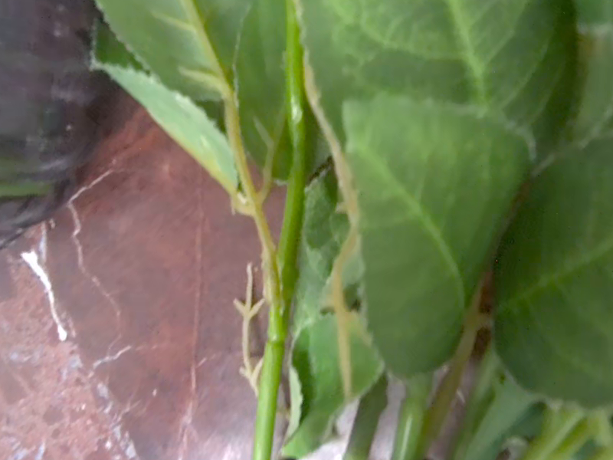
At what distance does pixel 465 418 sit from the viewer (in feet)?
0.33

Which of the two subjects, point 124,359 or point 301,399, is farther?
point 124,359

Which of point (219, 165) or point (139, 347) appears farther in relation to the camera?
point (139, 347)

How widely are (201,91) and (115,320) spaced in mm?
75

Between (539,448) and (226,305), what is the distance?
8.1 centimetres

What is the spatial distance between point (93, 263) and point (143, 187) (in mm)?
27

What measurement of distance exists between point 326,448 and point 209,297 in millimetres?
47

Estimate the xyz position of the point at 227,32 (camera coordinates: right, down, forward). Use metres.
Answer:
(-0.016, -0.038, 0.106)

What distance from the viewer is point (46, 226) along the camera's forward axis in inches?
6.26

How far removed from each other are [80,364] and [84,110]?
70 millimetres

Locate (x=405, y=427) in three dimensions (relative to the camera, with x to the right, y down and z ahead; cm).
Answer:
(1.9, 3.5, 10.0)

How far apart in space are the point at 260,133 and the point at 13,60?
0.180 ft

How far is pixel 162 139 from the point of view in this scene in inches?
5.59

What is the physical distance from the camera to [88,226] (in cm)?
15.4

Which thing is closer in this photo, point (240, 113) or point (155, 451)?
point (240, 113)

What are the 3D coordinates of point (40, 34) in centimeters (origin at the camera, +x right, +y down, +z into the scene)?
(-5.8, -4.1, 11.7)

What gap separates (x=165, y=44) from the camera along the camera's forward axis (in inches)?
4.21

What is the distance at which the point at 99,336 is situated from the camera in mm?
157

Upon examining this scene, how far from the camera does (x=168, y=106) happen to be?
0.374 feet

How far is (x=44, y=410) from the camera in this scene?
6.57 inches

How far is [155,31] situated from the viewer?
0.349ft
